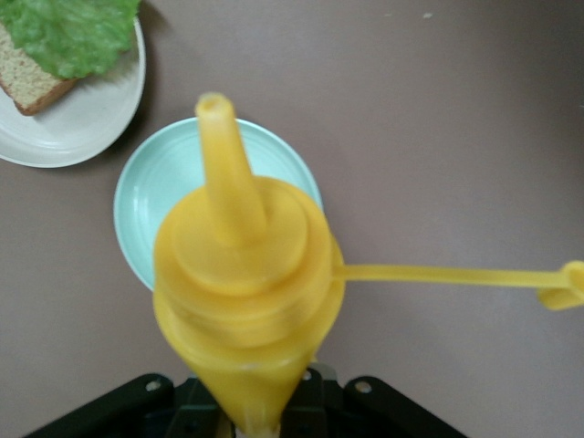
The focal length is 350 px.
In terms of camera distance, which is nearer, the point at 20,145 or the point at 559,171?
the point at 20,145

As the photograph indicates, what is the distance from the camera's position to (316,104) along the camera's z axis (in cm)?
33.4

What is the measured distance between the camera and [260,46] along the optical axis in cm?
32.1

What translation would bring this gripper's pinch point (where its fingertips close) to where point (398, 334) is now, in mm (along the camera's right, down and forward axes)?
(128, 68, 232)

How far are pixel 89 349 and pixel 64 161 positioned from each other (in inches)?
8.55

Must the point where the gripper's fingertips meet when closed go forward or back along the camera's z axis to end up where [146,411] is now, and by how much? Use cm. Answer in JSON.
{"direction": "back", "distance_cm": 6.2}

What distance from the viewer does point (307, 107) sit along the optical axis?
334mm

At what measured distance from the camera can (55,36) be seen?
0.28 metres

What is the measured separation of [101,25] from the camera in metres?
0.28

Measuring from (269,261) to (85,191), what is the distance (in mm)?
347

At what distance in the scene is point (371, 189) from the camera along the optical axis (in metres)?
0.35

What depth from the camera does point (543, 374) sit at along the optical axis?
1.347ft

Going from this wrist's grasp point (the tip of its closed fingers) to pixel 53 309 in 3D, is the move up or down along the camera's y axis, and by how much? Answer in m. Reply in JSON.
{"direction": "down", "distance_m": 0.039}

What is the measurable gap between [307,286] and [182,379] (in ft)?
1.30

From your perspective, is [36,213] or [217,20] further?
[36,213]

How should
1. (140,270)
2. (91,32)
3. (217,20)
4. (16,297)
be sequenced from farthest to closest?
(16,297), (140,270), (217,20), (91,32)

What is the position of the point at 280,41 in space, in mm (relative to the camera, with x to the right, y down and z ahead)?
(-12, -163, 320)

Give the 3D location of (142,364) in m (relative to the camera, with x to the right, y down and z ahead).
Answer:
(-0.176, 0.167, 0.406)

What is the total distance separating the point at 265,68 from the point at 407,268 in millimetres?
246

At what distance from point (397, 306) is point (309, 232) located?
13.24 inches

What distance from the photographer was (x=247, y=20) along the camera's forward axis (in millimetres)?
315

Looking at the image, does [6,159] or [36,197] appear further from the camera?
[36,197]

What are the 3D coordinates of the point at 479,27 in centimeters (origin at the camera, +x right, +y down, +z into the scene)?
(16.8, -17.5, 31.8)

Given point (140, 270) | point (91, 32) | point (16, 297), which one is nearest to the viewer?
point (91, 32)

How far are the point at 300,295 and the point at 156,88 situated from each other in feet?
1.03

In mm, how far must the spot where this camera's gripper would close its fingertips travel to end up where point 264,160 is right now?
211

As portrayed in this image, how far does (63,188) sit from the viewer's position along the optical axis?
35.3 cm
